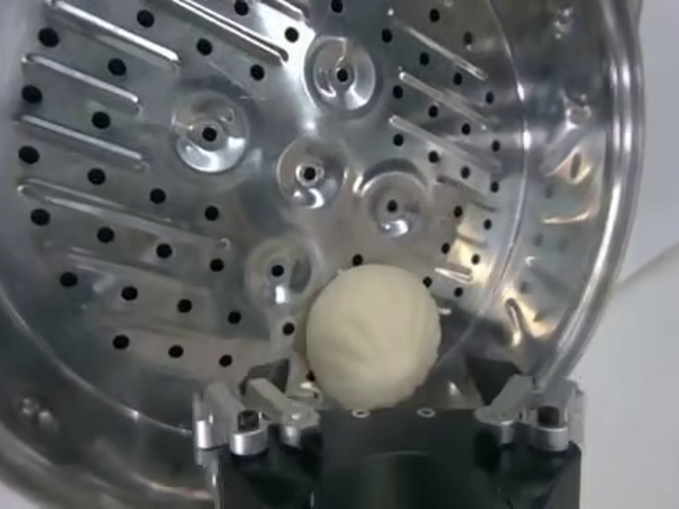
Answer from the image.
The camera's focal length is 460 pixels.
Is the spot at <17, 147> out past 30 centimetres from the camera? (yes/no) no
Please verify whether the lens is less than 60 centimetres from the spot at <331, 148>. (yes/no) yes
Say the depth of the spot at <15, 133>. Round it. Write numbers in words. nineteen centimetres
I need to know which of the spot at <545, 116> and the spot at <20, 347> is farther from the camera. the spot at <545, 116>
distance camera the spot at <223, 174>
Round it. Write numbers in words. twenty-two centimetres
